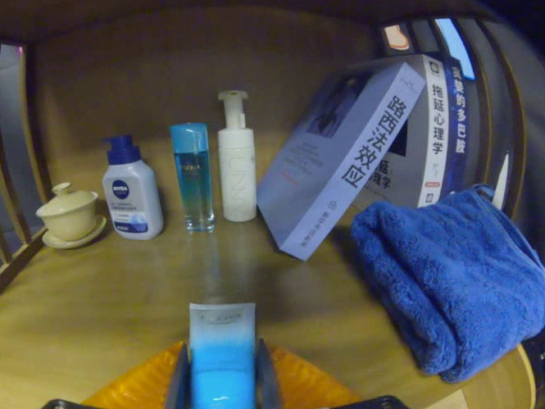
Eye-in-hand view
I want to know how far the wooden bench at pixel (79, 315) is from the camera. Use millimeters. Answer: 158 mm
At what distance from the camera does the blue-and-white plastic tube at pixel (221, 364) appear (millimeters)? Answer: 108 mm
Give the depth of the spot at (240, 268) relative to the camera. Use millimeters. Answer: 243 mm
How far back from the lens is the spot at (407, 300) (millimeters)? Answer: 153 mm
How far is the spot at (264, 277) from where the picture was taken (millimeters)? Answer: 230 mm
